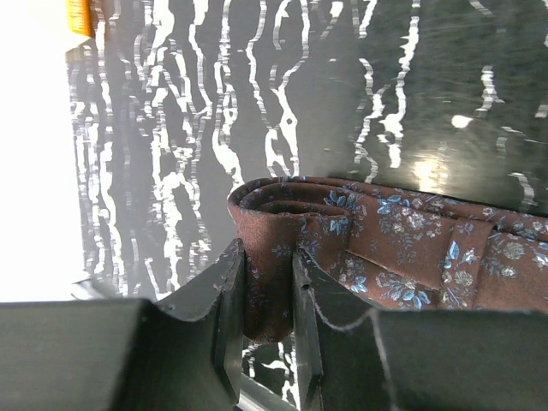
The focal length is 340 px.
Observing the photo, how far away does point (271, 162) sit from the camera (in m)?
0.223

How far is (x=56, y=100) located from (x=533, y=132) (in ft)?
1.809

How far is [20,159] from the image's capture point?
45.6cm

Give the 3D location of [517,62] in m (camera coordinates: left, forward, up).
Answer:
(-0.096, 0.131, 0.058)

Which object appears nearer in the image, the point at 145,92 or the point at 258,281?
the point at 258,281

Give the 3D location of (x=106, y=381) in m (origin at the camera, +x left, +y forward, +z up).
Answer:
(0.016, 0.031, -0.016)

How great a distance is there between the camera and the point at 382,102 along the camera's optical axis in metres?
0.169

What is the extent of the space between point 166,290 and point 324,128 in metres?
0.236

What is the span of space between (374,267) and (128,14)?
32.5 centimetres

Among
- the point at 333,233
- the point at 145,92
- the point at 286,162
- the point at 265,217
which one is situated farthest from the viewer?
the point at 145,92

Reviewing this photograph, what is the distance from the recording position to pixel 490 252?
134 mm

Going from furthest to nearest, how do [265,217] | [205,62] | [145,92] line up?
[145,92], [205,62], [265,217]

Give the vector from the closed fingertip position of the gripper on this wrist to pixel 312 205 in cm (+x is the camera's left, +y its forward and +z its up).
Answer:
(-2.0, 1.6, 2.1)

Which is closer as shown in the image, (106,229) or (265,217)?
(265,217)

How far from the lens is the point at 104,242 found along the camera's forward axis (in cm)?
42.4

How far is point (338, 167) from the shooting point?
0.190m

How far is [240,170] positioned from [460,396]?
223 millimetres

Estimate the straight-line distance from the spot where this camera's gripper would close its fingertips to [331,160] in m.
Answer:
0.073

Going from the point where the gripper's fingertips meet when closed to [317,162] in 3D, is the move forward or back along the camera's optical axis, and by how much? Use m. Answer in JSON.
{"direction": "forward", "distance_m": 0.050}

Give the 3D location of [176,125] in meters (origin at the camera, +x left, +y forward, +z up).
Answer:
(0.085, 0.288, 0.072)

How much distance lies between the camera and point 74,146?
0.448m

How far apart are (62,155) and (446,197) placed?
1.698 feet

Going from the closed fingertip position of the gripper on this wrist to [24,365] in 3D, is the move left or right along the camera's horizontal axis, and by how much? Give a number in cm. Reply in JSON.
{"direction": "left", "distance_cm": 2.1}

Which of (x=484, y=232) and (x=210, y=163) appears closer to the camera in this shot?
(x=484, y=232)

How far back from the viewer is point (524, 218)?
0.131 m

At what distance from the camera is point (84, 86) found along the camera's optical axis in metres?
0.405

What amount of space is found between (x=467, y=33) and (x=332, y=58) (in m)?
0.067
